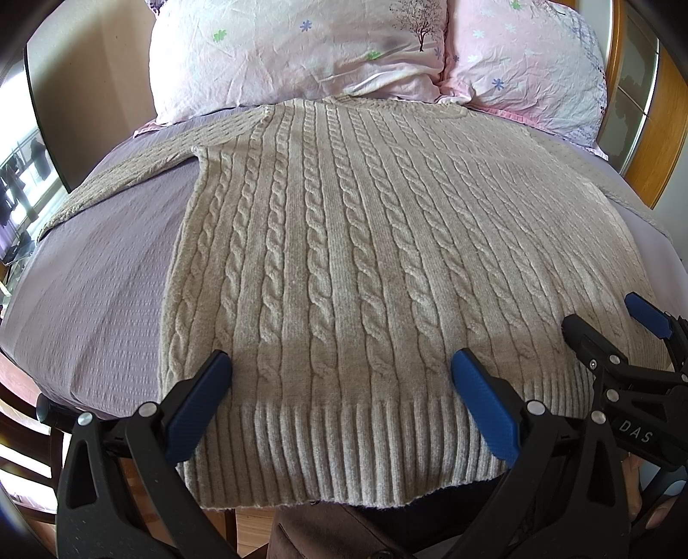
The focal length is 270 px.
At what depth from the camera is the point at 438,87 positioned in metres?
0.365

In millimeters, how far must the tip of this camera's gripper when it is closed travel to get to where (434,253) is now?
77

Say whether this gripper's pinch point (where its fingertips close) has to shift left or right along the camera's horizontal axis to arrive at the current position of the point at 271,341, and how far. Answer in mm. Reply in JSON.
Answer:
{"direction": "left", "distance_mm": 33}

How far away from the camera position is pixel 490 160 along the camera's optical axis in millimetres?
230

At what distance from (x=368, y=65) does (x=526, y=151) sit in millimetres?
273

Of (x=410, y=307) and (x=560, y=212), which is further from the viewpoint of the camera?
(x=560, y=212)

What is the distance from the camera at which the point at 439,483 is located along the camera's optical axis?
0.083 metres

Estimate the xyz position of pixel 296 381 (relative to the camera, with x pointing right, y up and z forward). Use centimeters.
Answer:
(-2.0, -4.2, 10.6)

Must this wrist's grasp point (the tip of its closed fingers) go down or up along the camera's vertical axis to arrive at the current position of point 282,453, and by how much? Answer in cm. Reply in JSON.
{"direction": "down", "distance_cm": 3.4}

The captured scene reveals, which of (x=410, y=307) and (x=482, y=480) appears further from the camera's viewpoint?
(x=410, y=307)

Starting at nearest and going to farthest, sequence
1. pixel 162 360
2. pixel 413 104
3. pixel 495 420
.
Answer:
1. pixel 495 420
2. pixel 162 360
3. pixel 413 104

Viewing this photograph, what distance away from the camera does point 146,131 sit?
0.355m

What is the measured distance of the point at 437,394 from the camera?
10.3cm

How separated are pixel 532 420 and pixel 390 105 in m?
0.417

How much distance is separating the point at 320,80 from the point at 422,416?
0.441m

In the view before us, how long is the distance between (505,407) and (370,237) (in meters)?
0.119

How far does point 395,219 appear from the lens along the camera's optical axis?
0.168 m

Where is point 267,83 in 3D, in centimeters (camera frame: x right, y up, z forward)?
(-11.8, 30.8, 31.5)

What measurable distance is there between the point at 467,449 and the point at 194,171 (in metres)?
0.311

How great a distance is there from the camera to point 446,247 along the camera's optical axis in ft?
0.503

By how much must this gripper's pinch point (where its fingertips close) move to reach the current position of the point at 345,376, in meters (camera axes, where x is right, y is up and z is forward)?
(0.001, -0.006, -0.023)

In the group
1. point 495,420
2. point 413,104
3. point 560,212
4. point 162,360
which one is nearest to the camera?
point 495,420

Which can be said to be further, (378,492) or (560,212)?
(560,212)

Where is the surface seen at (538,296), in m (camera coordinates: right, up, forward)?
(0.121, -0.009, 0.131)

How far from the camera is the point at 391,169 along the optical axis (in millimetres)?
206

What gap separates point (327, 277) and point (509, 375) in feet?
0.349

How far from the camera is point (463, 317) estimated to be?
125 mm
